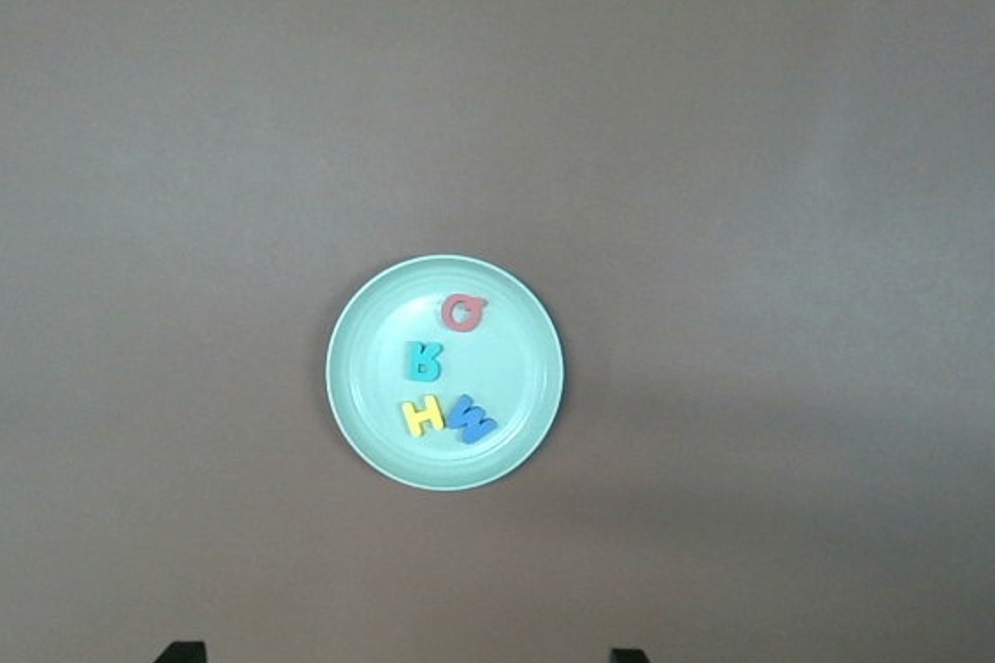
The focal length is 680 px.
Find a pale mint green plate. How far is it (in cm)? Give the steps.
Position in the image: (507, 363)
Opposite edges: (327, 372), (563, 372)
Size in pixels = 563 − 327 = 236 px
Actual size ≈ 19.9 cm
Distance from the camera = focal length × actual size ÷ size in pixels = 680 × 19.9 ÷ 236 = 57.3 cm
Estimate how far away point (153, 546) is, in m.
0.634
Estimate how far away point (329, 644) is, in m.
0.650
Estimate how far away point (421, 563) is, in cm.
63.3
